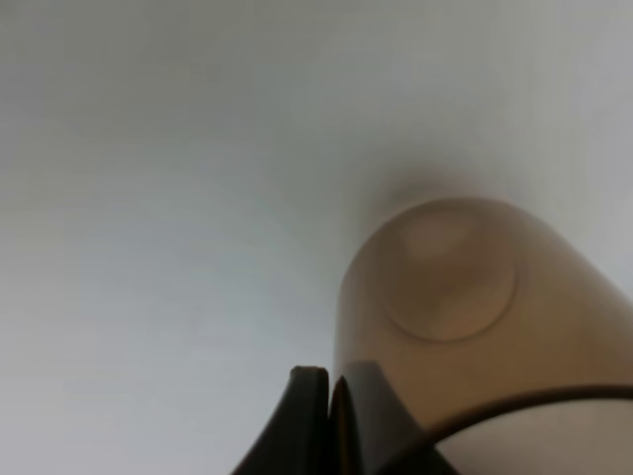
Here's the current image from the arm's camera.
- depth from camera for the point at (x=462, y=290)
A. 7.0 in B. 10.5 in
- A.
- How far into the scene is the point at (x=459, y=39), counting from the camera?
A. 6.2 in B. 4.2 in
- A.
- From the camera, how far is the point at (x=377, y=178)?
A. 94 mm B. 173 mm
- B.
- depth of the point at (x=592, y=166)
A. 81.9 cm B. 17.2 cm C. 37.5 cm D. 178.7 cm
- B.
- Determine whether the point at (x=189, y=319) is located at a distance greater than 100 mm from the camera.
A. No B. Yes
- B.
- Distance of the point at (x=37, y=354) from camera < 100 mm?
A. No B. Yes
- A.
